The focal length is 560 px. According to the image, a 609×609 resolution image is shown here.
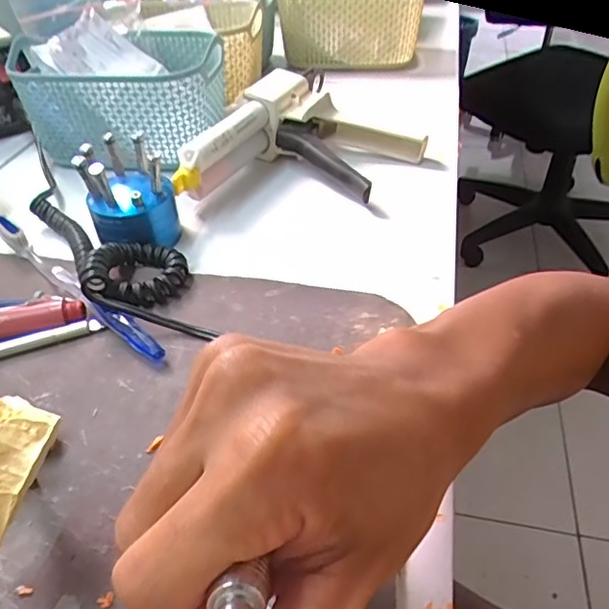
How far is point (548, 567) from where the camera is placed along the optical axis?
979mm

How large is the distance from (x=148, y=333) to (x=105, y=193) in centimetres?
10.7

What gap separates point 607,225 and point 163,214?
1492 millimetres

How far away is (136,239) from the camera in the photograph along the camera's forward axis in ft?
1.27

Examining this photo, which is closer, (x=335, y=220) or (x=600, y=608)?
(x=335, y=220)

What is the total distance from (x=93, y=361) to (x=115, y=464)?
0.07m

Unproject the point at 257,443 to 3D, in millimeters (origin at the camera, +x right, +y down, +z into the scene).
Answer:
(-10, 31, 125)

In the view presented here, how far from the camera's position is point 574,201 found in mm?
1524

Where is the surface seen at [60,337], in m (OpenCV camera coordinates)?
(-0.141, 0.019, 0.322)

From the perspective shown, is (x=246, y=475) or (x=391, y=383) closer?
(x=246, y=475)

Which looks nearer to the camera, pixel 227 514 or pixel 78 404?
pixel 227 514

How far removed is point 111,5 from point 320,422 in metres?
0.48

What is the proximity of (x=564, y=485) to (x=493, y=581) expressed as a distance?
8.93 inches

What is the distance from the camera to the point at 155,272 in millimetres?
377

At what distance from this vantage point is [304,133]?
1.489 feet

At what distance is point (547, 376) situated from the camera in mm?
289

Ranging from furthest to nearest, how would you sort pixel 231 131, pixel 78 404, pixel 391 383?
pixel 231 131, pixel 78 404, pixel 391 383

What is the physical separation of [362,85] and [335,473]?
56.6 cm

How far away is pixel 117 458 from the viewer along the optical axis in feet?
0.86

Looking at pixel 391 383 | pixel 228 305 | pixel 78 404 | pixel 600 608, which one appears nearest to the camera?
pixel 391 383

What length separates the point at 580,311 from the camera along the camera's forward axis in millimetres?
313

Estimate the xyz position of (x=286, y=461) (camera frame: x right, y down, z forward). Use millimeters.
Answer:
(-4, 35, 125)

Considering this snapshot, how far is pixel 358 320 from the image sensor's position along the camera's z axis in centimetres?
33.3
